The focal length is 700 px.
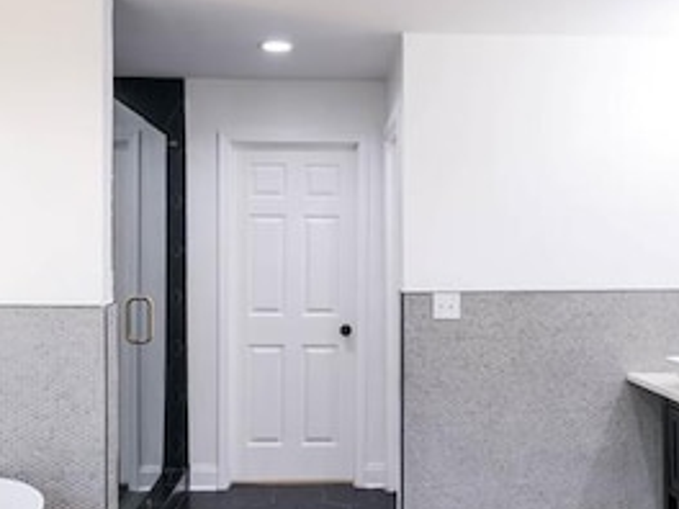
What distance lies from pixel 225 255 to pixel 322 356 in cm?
83

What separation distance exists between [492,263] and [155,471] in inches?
90.3

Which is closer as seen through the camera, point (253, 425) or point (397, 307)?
point (397, 307)

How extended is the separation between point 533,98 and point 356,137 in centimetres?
120

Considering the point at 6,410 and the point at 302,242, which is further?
the point at 302,242

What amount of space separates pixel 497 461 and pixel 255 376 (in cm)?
160

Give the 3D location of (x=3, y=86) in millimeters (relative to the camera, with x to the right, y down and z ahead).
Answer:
(-1202, -606, 2558)

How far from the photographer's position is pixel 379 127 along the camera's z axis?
407 cm

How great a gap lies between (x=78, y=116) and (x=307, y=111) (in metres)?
1.72

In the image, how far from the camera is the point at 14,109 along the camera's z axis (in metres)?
2.55

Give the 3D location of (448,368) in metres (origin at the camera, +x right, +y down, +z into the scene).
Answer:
(0.49, 0.51, 3.14)

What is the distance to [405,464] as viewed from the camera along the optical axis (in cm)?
316

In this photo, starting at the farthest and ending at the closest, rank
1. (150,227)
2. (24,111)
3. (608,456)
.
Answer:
(150,227)
(608,456)
(24,111)

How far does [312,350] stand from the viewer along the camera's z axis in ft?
13.7

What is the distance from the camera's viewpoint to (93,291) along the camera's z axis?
8.41 ft

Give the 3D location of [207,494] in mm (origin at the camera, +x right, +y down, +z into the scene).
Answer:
(-743, 1359, 4019)

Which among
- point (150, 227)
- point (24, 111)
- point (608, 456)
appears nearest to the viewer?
point (24, 111)

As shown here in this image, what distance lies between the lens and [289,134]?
406 centimetres

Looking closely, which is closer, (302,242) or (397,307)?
(397,307)

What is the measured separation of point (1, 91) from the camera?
2.56 meters

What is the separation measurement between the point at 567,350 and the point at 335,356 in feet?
4.88

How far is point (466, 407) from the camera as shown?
10.3 feet

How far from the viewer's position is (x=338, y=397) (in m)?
4.19
